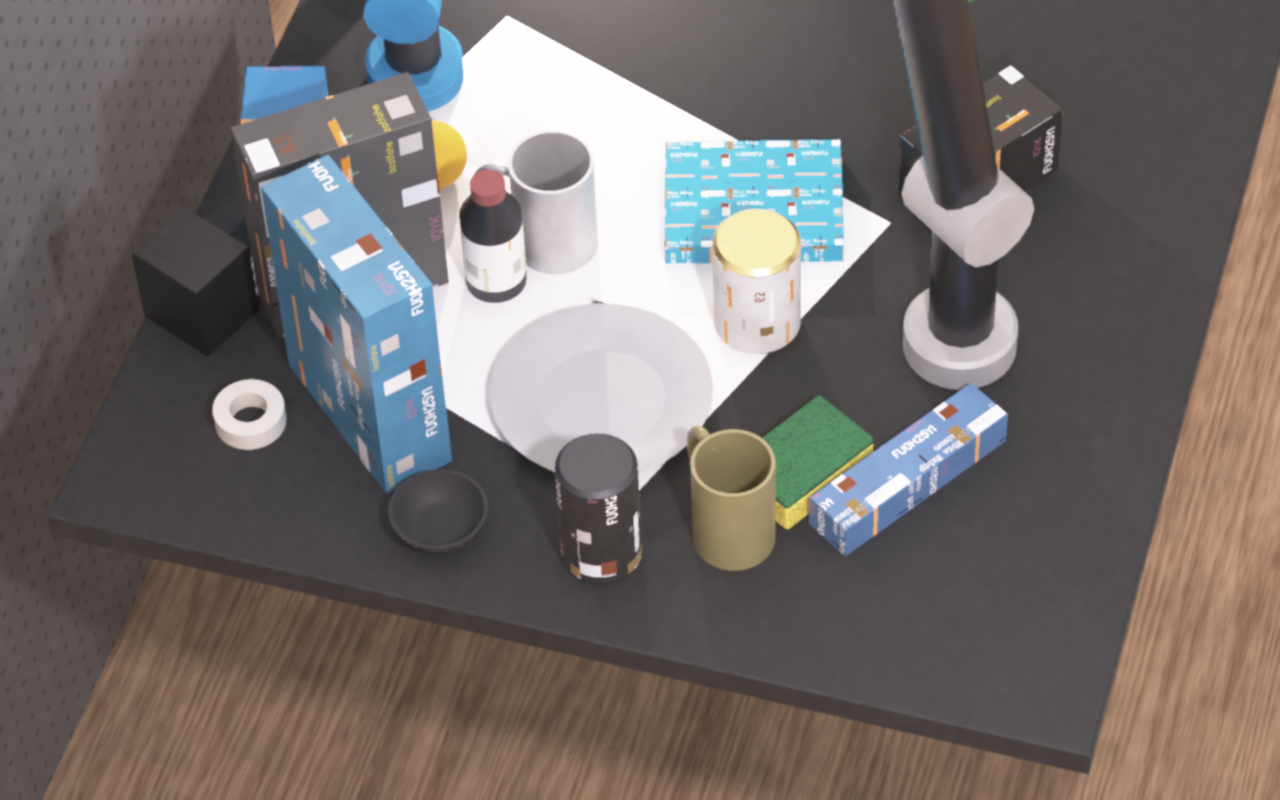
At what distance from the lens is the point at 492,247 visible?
325.4 cm

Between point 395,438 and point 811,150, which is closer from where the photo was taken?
point 395,438

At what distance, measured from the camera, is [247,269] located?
326.5 cm

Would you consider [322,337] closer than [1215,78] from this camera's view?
Yes

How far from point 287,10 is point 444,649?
36.49 inches

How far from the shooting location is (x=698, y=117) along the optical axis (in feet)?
11.29

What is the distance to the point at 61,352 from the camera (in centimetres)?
357.6

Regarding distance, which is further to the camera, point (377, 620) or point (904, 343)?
point (377, 620)

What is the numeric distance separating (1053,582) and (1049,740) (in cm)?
15.3

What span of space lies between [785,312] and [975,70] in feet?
1.18

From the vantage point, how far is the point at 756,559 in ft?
10.25

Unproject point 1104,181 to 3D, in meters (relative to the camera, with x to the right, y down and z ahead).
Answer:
(0.408, -0.192, 3.378)

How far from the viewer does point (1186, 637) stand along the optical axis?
3.87m

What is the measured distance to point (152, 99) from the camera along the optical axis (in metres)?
3.67

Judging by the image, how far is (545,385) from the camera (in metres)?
3.25

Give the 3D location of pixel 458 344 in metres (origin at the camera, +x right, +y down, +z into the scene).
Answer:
(-0.155, -0.047, 3.284)

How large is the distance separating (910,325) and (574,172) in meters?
0.33

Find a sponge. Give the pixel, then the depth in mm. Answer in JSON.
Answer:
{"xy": [812, 455], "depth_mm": 3156}

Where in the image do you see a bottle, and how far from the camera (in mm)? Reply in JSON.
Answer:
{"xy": [492, 240], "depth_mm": 3247}
